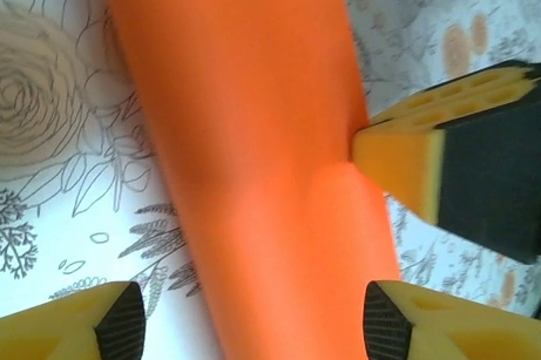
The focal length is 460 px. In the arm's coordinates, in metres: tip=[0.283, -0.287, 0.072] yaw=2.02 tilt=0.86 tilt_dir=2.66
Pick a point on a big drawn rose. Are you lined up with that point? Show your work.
Big drawn rose: at (7, 93)
Going straight down, the gripper lands at: (122, 254)
Offset right in the picture ~ -0.032 m
Offset up in the picture ~ 0.046 m
Picture right, in the arm's axes = (cos(yaw), sin(yaw)) = (cos(2.02), sin(2.02)) = (-0.434, 0.901)
Picture up, in the arm's axes = (-sin(yaw), cos(yaw)) = (-0.901, -0.434)
Move = offset right * picture right + offset up * picture up = -0.032 * (-0.434, 0.901) + 0.046 * (-0.901, -0.434) = (-0.028, -0.049) m
Target = tip + move = (0.283, -0.287) + (-0.028, -0.049) = (0.255, -0.336) m
Length of the move = sqrt((-0.028)**2 + (-0.049)**2) = 0.056 m
Lined up (within 0.02 m)? 0.056 >= 0.02, so no
